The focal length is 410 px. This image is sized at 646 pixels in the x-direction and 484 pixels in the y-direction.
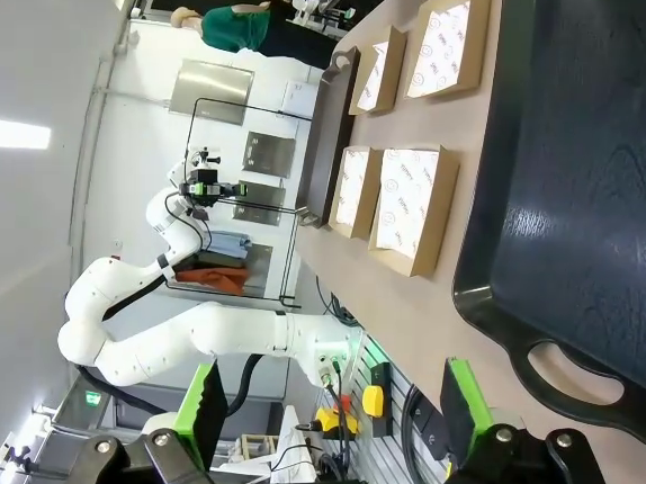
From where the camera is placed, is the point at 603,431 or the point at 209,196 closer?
the point at 603,431

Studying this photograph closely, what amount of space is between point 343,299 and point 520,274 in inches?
16.30

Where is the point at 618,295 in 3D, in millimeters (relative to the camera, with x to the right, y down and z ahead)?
(180, 31, 202)

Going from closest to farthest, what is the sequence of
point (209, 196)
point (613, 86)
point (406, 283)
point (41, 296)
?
point (613, 86), point (406, 283), point (209, 196), point (41, 296)

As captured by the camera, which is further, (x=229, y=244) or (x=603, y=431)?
(x=229, y=244)

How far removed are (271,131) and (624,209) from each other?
13.441 ft

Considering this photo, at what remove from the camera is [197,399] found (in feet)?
0.362

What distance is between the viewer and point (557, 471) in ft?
0.244

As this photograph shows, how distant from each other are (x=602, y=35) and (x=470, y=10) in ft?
0.607

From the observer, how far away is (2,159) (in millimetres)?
1989

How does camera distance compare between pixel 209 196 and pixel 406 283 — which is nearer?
pixel 406 283

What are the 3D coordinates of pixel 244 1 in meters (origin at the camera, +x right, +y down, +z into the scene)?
(-0.640, -1.967, 2.906)

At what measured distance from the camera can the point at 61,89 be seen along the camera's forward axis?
2.625 meters

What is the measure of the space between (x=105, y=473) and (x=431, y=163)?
41.8 centimetres

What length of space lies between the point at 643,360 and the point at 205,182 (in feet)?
2.856

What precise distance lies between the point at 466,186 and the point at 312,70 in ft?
13.376

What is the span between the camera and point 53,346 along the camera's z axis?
10.087 feet

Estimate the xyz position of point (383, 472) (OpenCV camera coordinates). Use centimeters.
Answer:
(11.9, 45.5, 71.5)

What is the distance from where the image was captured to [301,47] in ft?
8.666

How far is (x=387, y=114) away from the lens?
617 mm

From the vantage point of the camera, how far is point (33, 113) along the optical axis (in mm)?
2273

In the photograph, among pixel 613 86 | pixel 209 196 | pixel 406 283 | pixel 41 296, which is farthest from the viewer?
pixel 41 296

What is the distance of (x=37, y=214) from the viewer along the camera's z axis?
2.623 m
